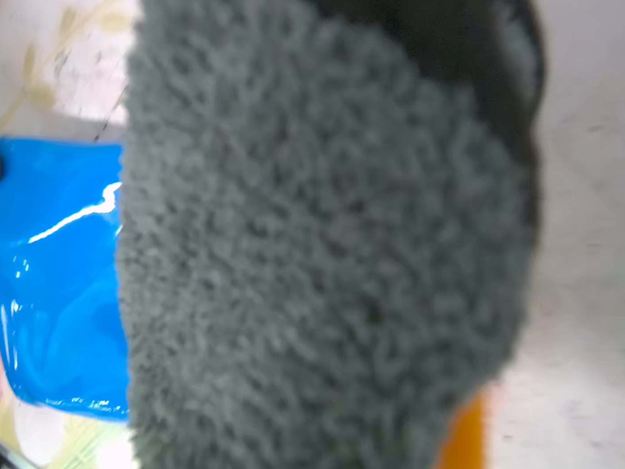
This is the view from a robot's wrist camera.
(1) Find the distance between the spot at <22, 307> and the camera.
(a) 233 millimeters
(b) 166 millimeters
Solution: b
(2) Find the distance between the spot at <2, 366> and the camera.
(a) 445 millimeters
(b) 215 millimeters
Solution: b
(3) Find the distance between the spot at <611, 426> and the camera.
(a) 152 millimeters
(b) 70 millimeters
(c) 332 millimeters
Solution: a
